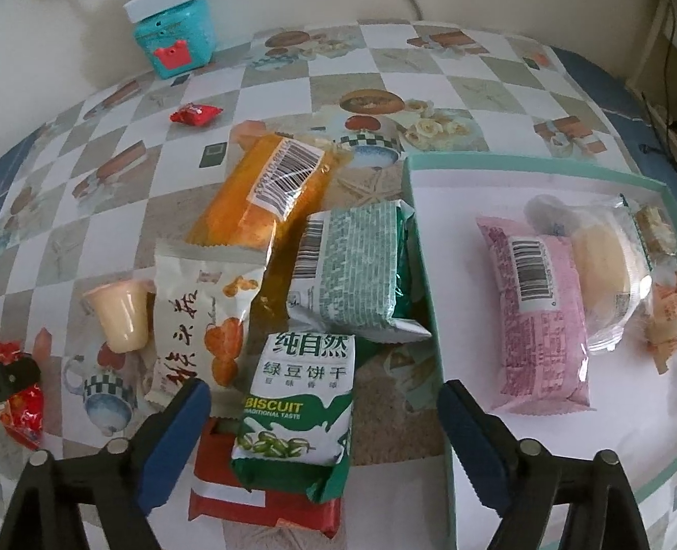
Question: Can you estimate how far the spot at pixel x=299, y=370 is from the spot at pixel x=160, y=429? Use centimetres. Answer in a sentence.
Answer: The spot at pixel x=160, y=429 and the spot at pixel x=299, y=370 are 6.4 centimetres apart.

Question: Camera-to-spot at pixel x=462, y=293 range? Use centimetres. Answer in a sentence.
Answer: Seen from the camera, the spot at pixel x=462, y=293 lies at a depth of 16.3 centimetres.

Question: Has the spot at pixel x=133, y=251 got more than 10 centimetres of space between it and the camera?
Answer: yes

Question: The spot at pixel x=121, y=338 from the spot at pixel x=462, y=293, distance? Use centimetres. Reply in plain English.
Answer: Straight-line distance, the spot at pixel x=121, y=338 to the spot at pixel x=462, y=293: 19.2 centimetres.

